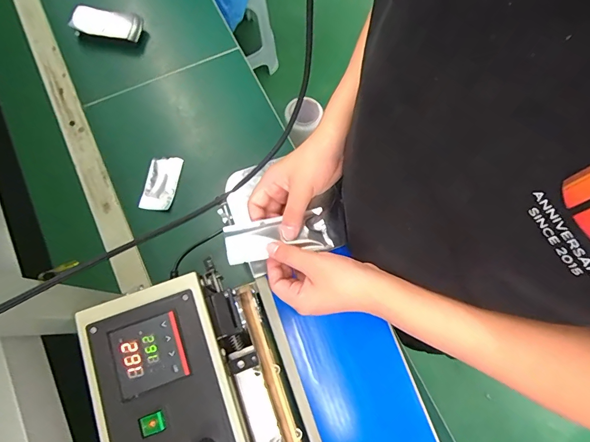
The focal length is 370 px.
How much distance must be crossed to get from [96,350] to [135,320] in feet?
0.152

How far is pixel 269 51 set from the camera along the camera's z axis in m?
1.537

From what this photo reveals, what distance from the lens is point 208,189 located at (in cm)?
74.1

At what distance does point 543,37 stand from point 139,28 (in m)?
0.810

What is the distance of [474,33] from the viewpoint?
0.207 metres

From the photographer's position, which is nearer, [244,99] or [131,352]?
[131,352]

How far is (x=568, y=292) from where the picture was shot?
0.690 ft

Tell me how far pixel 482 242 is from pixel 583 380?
0.144 m

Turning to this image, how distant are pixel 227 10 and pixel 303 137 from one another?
19.32 inches

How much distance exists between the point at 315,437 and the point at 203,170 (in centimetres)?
50.3

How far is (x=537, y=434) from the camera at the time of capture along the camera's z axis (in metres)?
1.230

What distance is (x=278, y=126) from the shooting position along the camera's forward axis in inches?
31.78

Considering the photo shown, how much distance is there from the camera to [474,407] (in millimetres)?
1304

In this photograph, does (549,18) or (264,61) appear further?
(264,61)

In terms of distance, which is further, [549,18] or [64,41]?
[64,41]

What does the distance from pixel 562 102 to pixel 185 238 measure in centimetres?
60.7

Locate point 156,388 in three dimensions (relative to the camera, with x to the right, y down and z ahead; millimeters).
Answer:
(-137, 165, 369)

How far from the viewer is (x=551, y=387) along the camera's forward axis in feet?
0.977

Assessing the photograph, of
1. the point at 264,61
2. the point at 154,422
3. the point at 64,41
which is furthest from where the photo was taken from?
the point at 264,61

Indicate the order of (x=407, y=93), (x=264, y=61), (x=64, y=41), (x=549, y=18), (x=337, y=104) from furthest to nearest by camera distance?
(x=264, y=61) > (x=64, y=41) > (x=337, y=104) > (x=407, y=93) > (x=549, y=18)

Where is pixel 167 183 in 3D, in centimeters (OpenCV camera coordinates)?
(-23.8, -7.1, 70.0)

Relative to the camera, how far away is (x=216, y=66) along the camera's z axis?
793 millimetres

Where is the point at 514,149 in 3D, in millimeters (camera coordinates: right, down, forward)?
(122, -40, 208)
